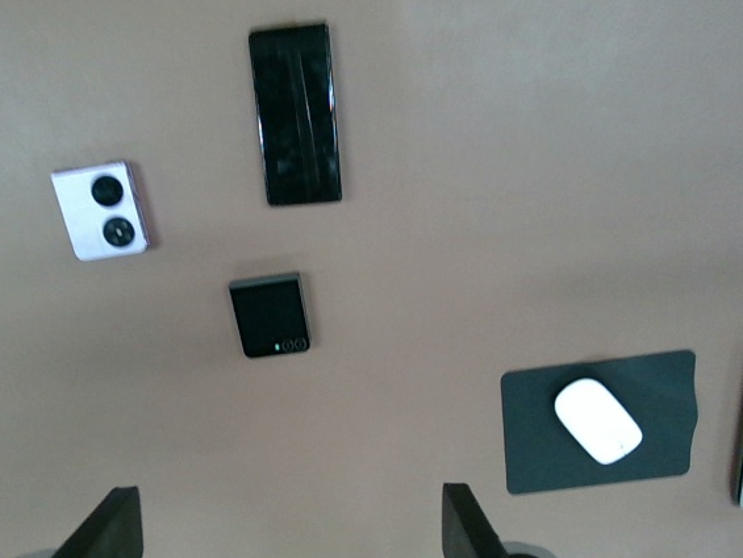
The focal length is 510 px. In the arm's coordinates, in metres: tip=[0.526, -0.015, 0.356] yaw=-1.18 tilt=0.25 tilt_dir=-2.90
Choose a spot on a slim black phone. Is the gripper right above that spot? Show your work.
Slim black phone: at (291, 55)
Going straight down, the gripper lands at: (329, 244)
Error right in the picture ≈ -0.030 m
Error up in the picture ≈ 0.171 m
Picture right, in the arm's axes = (cos(yaw), sin(yaw)) = (cos(-1.18), sin(-1.18)) = (0.381, -0.925)
Picture up, in the arm's axes = (-sin(yaw), cos(yaw)) = (0.925, 0.381)
Move = error right × picture right + error up × picture up = -0.030 × (0.381, -0.925) + 0.171 × (0.925, 0.381) = (0.147, 0.093) m
Target = tip + move = (0.526, -0.015) + (0.147, 0.093) = (0.673, 0.078) m
Distance to move = √(0.147² + 0.093²) = 0.174 m
Lined up (within 0.02 m)? 0.174 ≥ 0.02, so no
